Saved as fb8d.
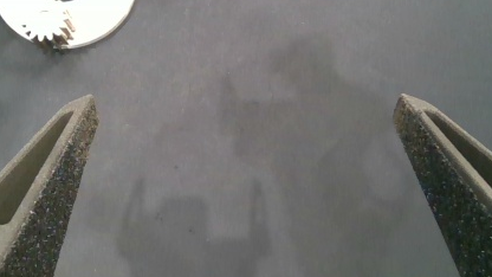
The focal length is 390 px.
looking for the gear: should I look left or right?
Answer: left
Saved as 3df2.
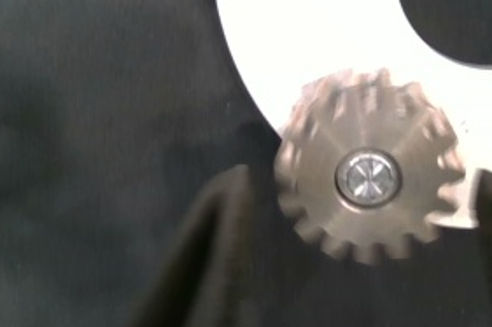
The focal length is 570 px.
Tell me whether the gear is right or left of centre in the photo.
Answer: right
